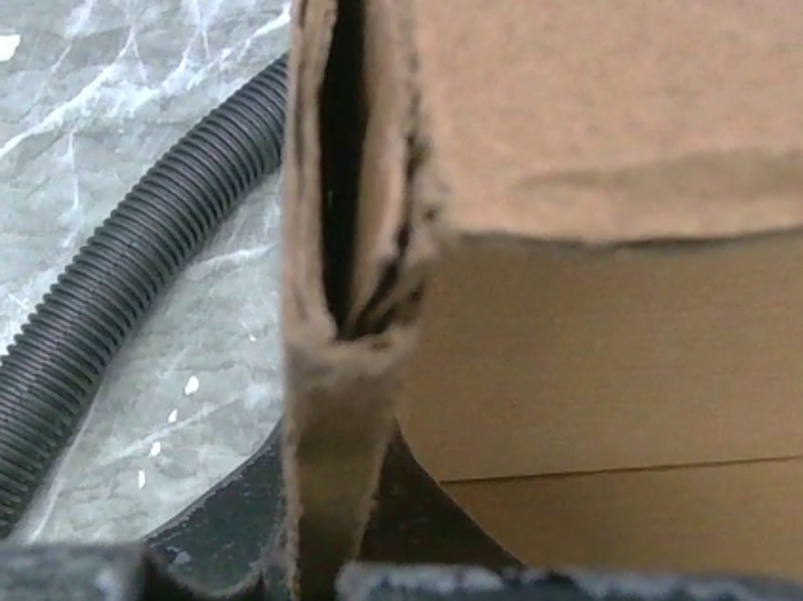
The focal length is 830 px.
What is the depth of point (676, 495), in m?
0.214
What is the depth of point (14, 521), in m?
0.220
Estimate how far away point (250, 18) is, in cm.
28.9
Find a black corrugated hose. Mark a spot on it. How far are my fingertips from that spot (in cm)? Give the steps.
Where the fingertips would meet: at (351, 403), depth ≈ 14.9 cm
Black corrugated hose: at (14, 434), depth ≈ 21.3 cm
Forward = object depth - fingertip depth = 21.3 - 14.9 = 6.4 cm
Right of the fingertips ≈ -9.0 cm
Down from the fingertips ≈ 1.6 cm
Straight-line distance = sqrt(forward^2 + right^2 + down^2) = sqrt(6.4^2 + (-9.0)^2 + 1.6^2) = 11.2 cm
